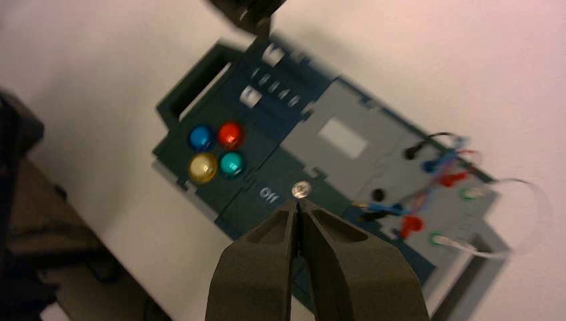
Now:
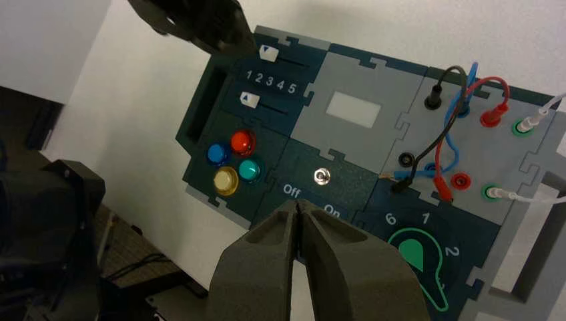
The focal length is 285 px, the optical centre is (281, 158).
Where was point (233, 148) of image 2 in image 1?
[219, 138]
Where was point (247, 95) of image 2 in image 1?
[250, 91]
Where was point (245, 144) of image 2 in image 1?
[233, 137]
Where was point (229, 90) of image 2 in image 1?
[231, 80]
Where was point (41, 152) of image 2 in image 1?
out of view
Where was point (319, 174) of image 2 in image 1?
[299, 187]
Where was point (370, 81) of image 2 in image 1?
[364, 119]
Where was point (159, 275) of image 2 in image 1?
[59, 248]
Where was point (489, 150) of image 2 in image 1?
[441, 205]
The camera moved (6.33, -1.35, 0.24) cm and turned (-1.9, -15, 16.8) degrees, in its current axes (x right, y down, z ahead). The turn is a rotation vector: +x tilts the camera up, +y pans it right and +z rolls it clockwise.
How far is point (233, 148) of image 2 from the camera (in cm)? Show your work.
Same point in image 1: (219, 138)
Lens distortion: small
With the camera's turn undone = (219, 138) rotated by (1.9, 15, -16.8) degrees = (289, 137)
Disparity in x = 289 - 233 = 56 px
Pixels from centre = 289 - 281 = 8 px
Depth = (focal length * move right - pixels from centre * move ahead) / disparity = (285 * 6.33 - 8 * 0.24) / 56 = (1804.05 - 1.92) / 56 = 1802.13 / 56 = 32.2 cm
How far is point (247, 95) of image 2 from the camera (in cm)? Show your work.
Same point in image 1: (250, 91)
Lens distortion: small
With the camera's turn undone = (250, 91) rotated by (1.9, 15, -16.8) degrees = (304, 82)
Disparity in x = 304 - 247 = 57 px
Pixels from centre = 304 - 281 = 23 px
Depth = (focal length * move right - pixels from centre * move ahead) / disparity = (285 * 6.33 - 23 * 0.24) / 57 = (1804.05 - 5.52) / 57 = 1798.53 / 57 = 31.6 cm
